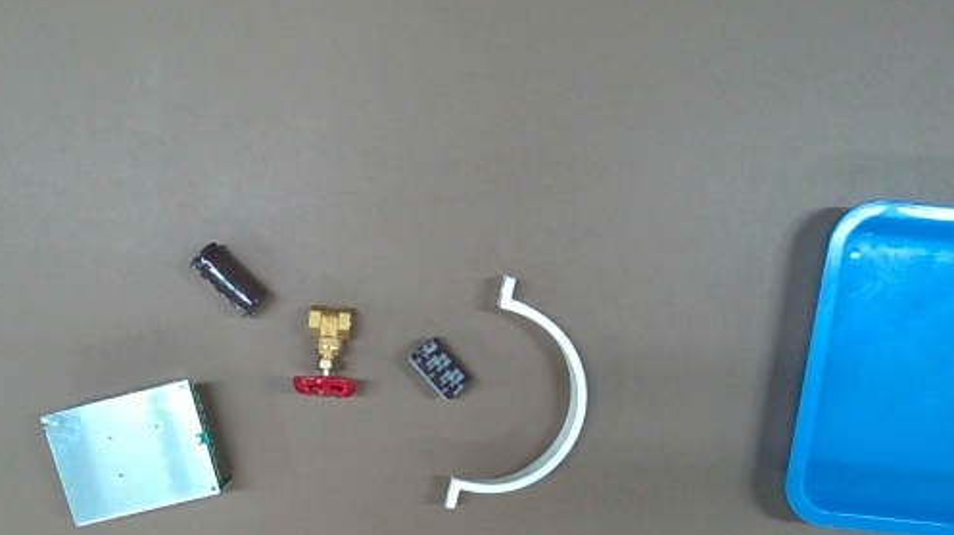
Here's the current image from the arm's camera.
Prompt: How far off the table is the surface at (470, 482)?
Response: 2.4 cm.

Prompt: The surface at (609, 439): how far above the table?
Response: 0.0 cm.

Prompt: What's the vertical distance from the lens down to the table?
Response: 62.5 cm.

